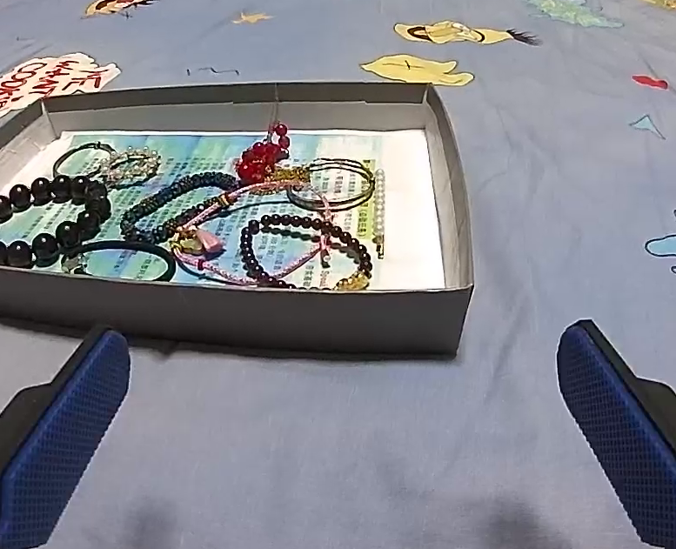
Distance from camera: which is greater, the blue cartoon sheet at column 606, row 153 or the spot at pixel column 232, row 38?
the spot at pixel column 232, row 38
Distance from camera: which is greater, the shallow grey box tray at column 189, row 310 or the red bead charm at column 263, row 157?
the red bead charm
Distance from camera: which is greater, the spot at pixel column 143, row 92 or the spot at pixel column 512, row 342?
the spot at pixel column 143, row 92
